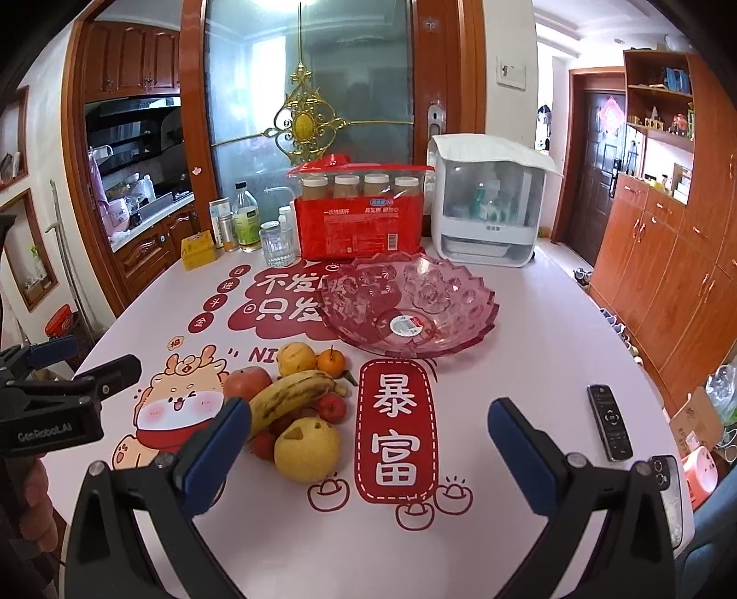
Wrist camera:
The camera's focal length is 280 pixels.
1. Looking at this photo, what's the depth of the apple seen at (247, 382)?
307 millimeters
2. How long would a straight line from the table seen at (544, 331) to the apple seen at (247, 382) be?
486 millimeters
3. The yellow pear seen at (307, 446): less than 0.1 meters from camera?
no
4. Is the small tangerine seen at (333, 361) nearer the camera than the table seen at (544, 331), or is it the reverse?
the small tangerine
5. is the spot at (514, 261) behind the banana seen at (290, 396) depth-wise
yes
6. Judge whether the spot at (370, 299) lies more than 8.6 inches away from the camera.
yes
